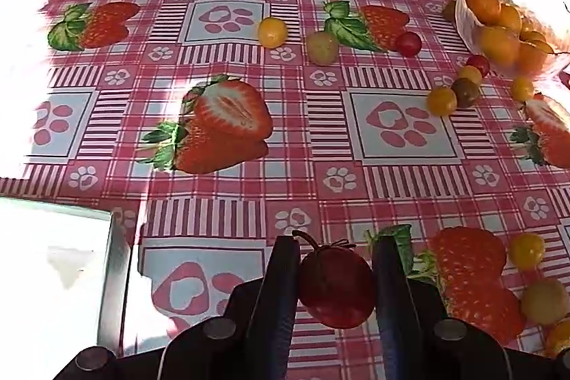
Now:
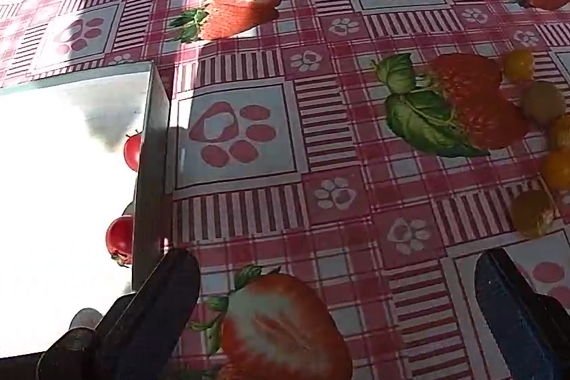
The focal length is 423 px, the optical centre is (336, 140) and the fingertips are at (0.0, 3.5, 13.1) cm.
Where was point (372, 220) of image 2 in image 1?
out of view
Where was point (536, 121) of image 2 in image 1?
[535, 321]
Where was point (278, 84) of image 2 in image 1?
[258, 249]
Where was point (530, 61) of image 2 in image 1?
[539, 249]
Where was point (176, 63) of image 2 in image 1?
[145, 195]
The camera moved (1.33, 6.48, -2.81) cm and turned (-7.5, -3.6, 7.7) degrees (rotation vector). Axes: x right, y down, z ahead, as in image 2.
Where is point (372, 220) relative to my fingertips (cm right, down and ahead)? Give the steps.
Match in image 1: out of view, so can't triangulate
Estimated depth ≈ 19.5 cm
Right of the camera = (x − centre x) × depth ÷ focal length = (372 − 336) × 19.5 ÷ 423 = 1.7 cm
Down from the camera = (y − centre y) × depth ÷ focal length = (220 − 140) × 19.5 ÷ 423 = 3.7 cm
From the fingertips = (right, down, depth) − fingertips = (1.7, 3.7, 19.5) − (0.0, 3.5, 13.1) = (1.7, 0.2, 6.4) cm
Between the fingers? no
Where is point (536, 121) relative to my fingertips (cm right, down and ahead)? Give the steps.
Match in image 1: (535, 321)
Lens distortion: too large to triangulate
Estimated depth ≈ 21.7 cm
Right of the camera ≈ 11.2 cm
Down from the camera ≈ -1.1 cm
From the fingertips = (right, down, depth) − fingertips = (11.2, -1.1, 21.7) − (0.0, 3.5, 13.1) = (11.2, -4.6, 8.6) cm
Between the fingers? no
